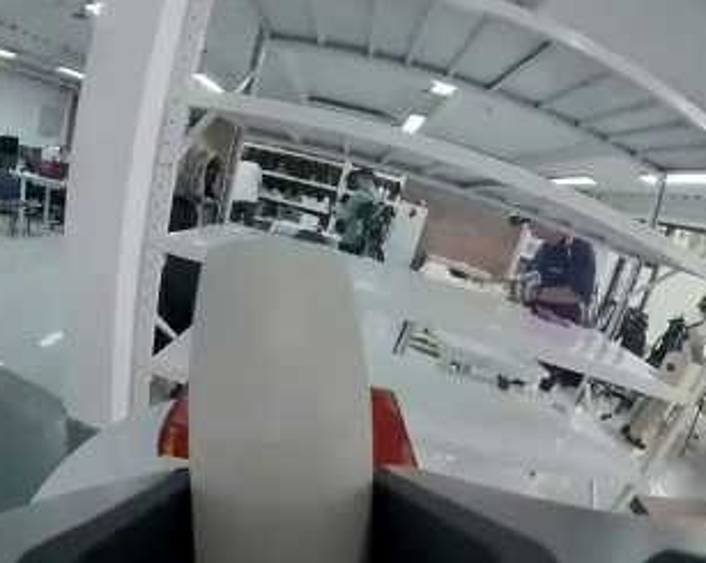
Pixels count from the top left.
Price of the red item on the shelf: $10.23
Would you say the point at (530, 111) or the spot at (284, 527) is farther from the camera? the point at (530, 111)
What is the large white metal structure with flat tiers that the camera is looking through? A shelving unit
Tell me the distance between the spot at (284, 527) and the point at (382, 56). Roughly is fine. about 1.6 m
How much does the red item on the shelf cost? The red item on the shelf costs $10.23.
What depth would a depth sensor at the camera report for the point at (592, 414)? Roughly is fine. about 1.6 m
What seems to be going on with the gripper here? The gripper seems to be holding a pale, rounded object at a white shelf.
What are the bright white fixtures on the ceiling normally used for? Lighting the room
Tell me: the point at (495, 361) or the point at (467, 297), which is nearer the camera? the point at (467, 297)
